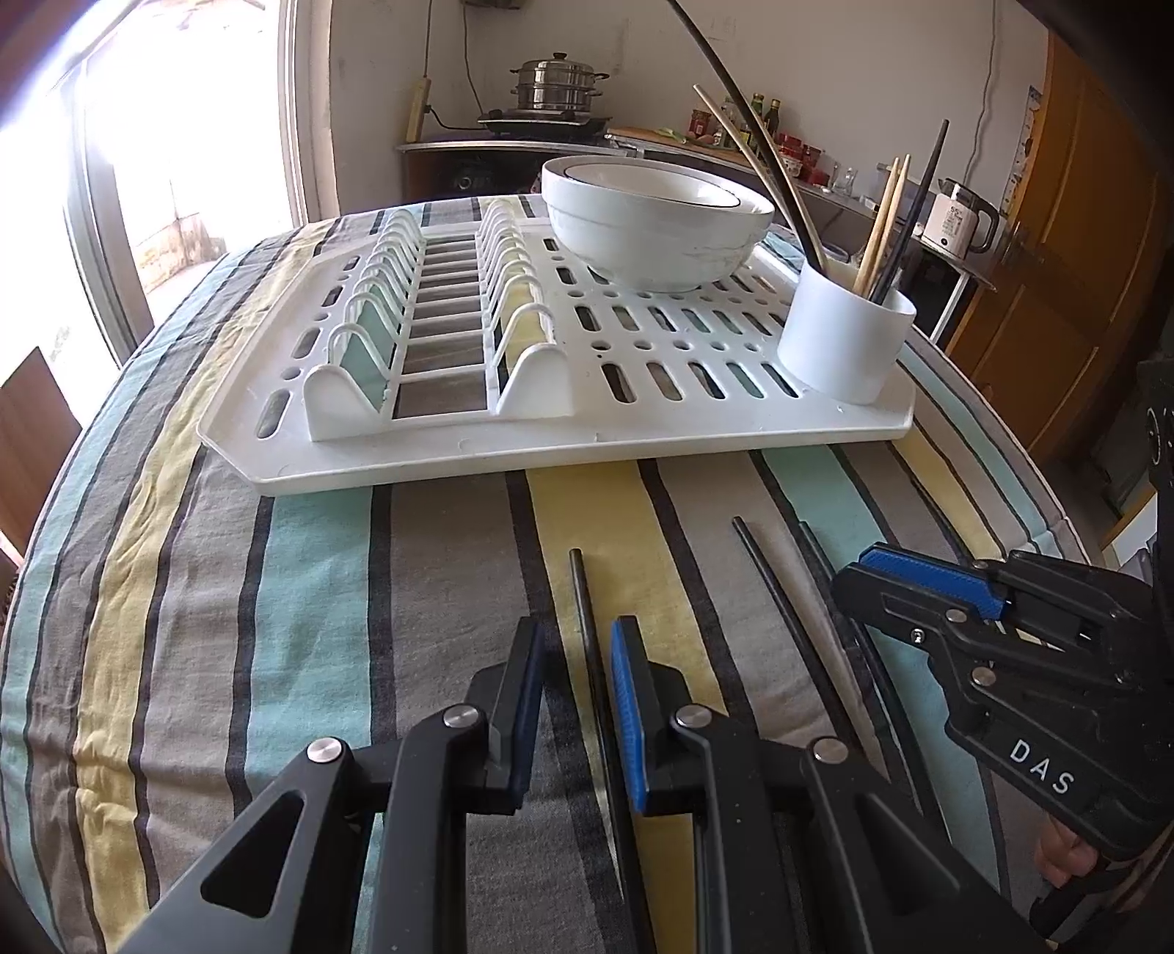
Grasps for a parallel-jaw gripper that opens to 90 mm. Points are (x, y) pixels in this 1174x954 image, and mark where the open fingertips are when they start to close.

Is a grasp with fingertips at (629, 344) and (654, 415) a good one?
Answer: No

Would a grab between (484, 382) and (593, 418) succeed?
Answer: Yes

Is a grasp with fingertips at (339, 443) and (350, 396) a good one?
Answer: Yes

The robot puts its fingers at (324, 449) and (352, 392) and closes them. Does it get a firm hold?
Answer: Yes

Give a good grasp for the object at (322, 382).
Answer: [[266, 428], [426, 409]]

